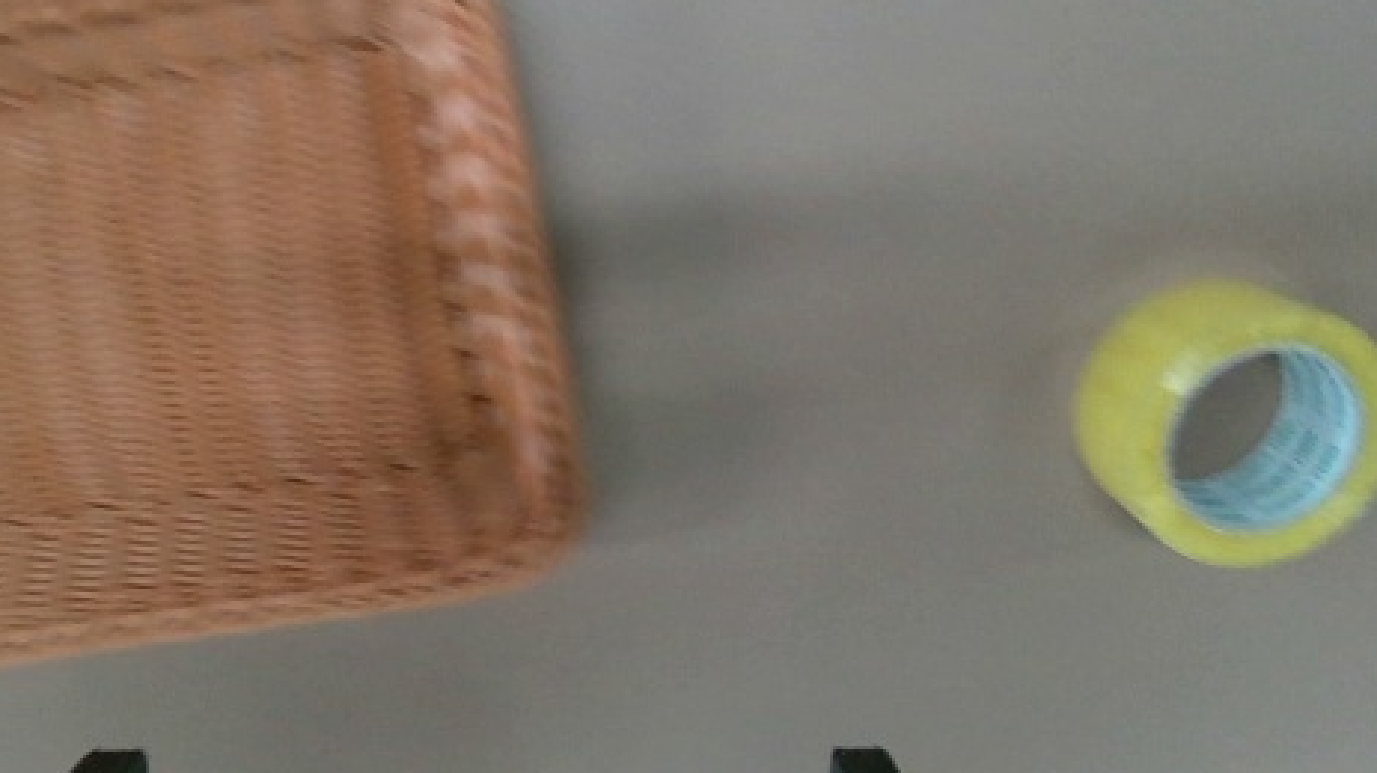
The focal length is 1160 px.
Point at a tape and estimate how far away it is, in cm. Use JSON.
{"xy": [1319, 462], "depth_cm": 47.9}
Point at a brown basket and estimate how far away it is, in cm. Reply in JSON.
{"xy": [102, 310], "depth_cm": 46.6}
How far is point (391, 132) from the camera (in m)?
0.448
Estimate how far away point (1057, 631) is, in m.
0.527
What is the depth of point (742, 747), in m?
0.539
